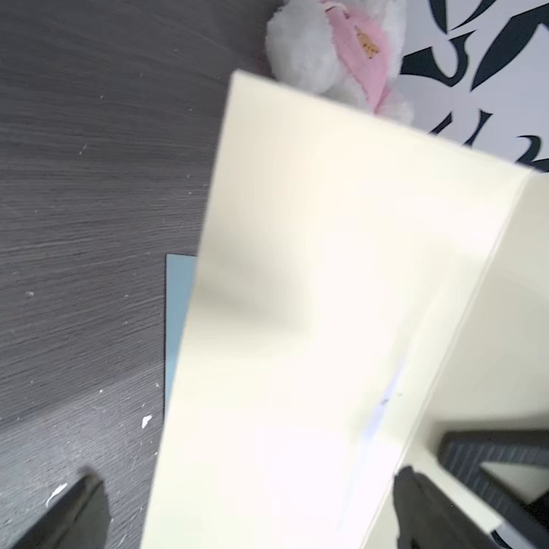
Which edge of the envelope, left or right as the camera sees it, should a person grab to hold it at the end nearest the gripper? Left
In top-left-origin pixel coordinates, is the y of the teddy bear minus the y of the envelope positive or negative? Negative
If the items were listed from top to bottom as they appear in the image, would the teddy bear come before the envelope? Yes
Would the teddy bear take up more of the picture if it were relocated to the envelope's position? Yes
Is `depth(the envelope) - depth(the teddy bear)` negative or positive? Negative
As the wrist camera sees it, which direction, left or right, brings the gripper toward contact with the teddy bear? Right
